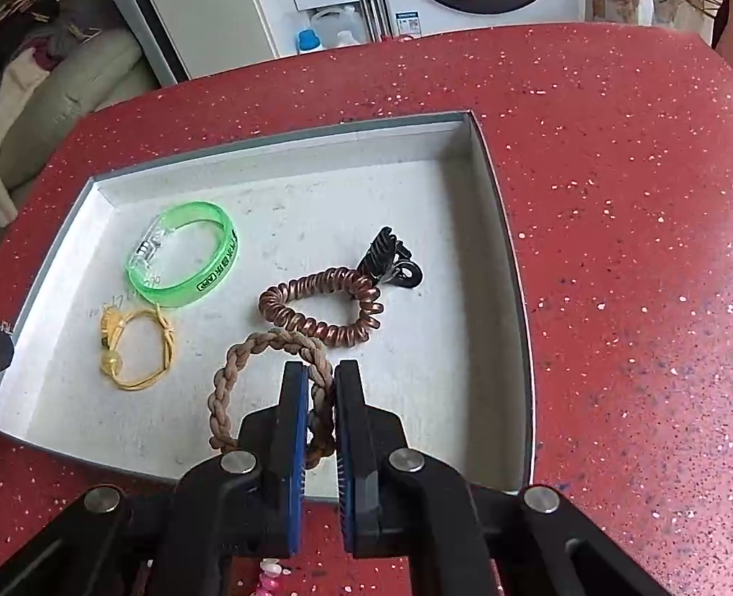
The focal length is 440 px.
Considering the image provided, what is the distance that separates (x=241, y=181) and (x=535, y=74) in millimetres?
254

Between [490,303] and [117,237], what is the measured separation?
0.873ft

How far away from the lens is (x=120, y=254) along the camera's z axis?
0.283 meters

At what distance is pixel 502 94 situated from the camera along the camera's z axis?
30.5 cm

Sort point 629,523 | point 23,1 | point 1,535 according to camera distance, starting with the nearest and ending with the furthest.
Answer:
point 629,523 → point 1,535 → point 23,1

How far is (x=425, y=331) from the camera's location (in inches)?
8.34

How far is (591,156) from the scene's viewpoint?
0.257 meters

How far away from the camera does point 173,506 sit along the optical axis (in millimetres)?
61

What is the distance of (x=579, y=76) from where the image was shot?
0.305 meters

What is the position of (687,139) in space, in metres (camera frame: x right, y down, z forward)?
(0.243, -0.109, 0.249)

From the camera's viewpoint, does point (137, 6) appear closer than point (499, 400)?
No

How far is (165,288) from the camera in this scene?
9.19 inches

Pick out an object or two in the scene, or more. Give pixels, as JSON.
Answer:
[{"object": "translucent green bangle", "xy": [183, 264]}, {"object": "coppery spiral hair tie", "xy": [322, 305]}, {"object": "yellow cord bracelet", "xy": [135, 349]}]

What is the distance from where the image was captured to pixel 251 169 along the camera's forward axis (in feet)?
0.939

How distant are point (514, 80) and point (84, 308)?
37.0 centimetres

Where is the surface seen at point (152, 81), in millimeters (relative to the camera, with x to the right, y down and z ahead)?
(-596, -610, 1036)

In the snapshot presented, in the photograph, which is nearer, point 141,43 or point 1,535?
point 1,535

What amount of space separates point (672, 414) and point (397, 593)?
145mm
